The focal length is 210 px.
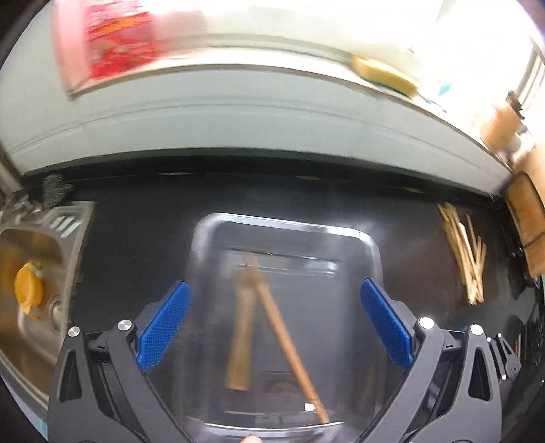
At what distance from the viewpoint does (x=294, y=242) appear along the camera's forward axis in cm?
25.4

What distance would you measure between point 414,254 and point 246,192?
0.301 meters

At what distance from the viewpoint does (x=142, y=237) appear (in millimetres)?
252

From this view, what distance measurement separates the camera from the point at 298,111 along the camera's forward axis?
0.245 metres

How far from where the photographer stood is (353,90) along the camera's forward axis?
21.4 centimetres

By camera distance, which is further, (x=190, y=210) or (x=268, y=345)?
(x=190, y=210)

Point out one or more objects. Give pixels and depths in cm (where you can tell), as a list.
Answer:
- chopstick (288, 348): 21.1 cm
- clear tray (373, 249)
- spoon (240, 336): 21.0 cm
- steel sink (37, 273)
- dark worktop (136, 239): 24.9 cm

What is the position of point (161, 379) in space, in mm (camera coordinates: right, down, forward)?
(-127, 179, 166)

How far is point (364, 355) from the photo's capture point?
0.213 meters

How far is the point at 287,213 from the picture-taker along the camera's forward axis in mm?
304

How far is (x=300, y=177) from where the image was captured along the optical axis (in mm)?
342

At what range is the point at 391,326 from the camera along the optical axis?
0.073 metres

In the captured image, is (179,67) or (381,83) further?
(381,83)

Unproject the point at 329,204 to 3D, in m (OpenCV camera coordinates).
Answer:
(0.091, -0.031, 0.324)

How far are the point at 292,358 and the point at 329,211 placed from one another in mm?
219

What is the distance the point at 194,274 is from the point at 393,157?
365 mm

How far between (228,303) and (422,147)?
0.405 m

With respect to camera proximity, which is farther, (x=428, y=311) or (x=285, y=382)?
(x=428, y=311)
